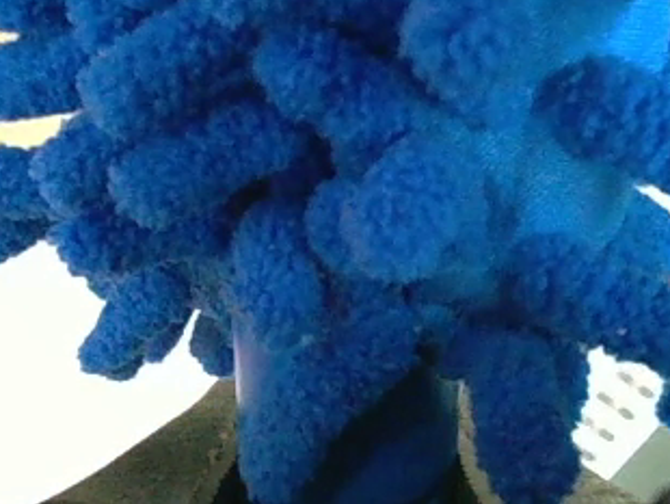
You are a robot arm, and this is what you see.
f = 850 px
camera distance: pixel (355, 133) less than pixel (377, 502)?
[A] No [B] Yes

B

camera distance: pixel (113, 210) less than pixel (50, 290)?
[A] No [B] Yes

B

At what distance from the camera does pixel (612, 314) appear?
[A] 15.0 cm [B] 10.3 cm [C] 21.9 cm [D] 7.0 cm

D

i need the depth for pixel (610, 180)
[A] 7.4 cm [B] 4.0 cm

A

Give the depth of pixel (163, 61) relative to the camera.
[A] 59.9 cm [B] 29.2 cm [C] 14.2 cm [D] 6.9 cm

D

